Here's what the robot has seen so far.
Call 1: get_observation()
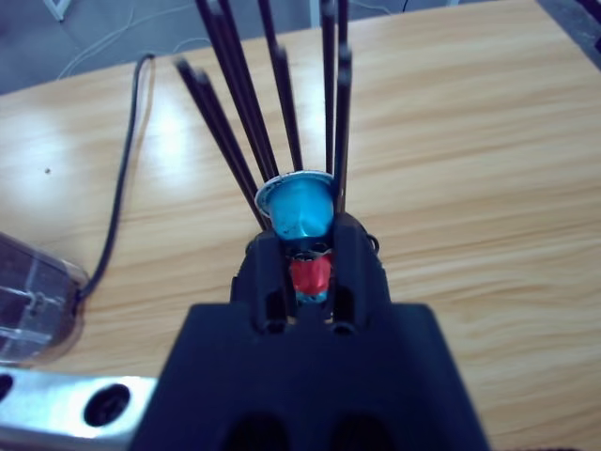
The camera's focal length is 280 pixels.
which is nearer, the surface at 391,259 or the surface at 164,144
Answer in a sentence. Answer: The nearer one is the surface at 391,259.
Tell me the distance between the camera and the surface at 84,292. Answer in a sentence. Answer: It's roughly 26 centimeters from the lens.
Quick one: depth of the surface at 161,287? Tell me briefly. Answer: Looks like 26 centimeters.
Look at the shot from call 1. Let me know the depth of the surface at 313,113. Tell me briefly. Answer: Approximately 34 centimeters.
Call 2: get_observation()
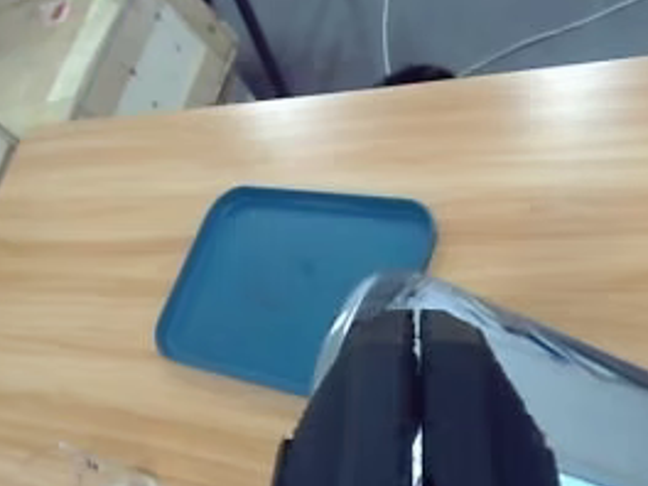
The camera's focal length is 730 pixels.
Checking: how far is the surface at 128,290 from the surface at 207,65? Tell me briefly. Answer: Approximately 104 centimeters.
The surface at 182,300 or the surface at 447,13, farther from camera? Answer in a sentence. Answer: The surface at 447,13 is more distant.
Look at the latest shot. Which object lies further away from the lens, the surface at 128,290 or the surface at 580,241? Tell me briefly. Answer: The surface at 128,290, I'd say.
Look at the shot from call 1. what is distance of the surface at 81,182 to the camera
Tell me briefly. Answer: About 33 centimeters.
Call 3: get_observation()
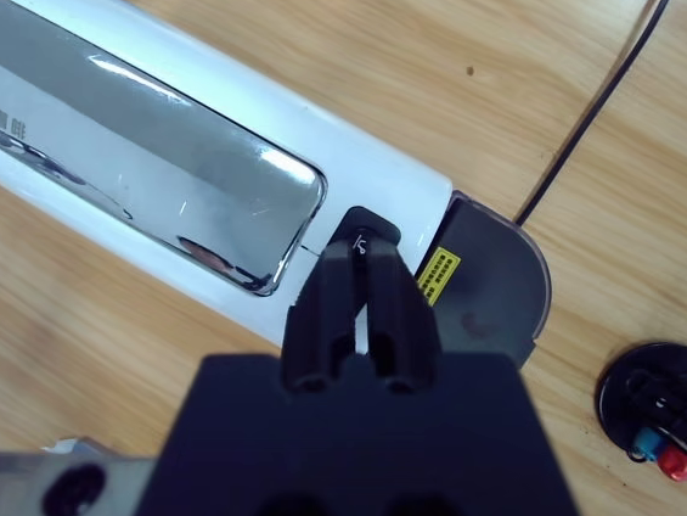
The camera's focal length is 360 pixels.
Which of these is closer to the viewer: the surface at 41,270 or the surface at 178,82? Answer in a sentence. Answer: Pretty sure it's the surface at 178,82.
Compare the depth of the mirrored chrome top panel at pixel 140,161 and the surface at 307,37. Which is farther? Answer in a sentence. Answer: The surface at 307,37 is further.
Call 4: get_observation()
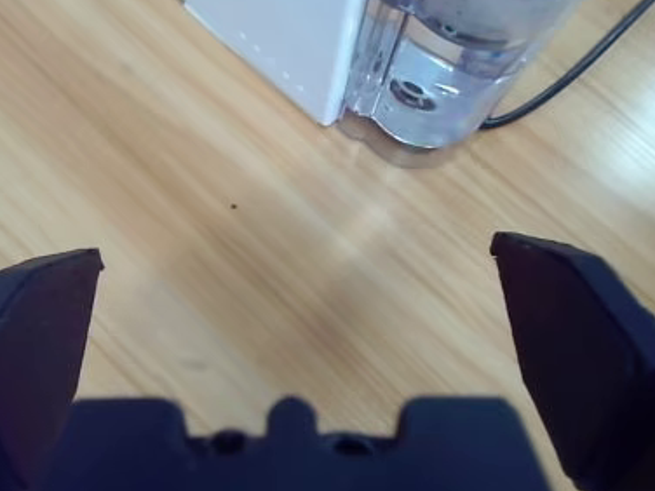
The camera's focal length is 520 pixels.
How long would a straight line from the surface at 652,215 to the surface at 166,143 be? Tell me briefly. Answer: approx 29 centimeters
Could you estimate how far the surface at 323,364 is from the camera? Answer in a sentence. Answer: That's 27 centimeters.
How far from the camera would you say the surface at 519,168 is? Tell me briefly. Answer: 33 centimeters, roughly.
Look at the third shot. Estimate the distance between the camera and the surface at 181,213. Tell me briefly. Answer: 13 centimeters or so.
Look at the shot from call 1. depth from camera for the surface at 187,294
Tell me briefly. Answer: Looks like 26 centimeters.
